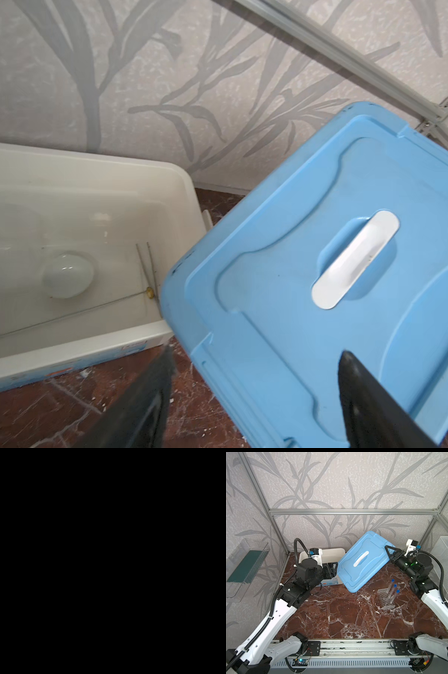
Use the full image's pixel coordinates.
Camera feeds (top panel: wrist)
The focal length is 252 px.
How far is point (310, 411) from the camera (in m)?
0.183
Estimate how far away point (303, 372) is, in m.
0.193
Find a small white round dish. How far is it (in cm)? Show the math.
Location: (68, 275)
Endpoints: (68, 253), (68, 298)
Span in the image = 298 - 253 = 45 px
Real span ≈ 6.8 cm
Distance = focal length * real span / span in the image = 252 * 6.8 / 45 = 38.1 cm
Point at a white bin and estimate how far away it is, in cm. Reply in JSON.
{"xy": [53, 170], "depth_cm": 31.5}
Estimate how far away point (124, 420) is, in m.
0.064
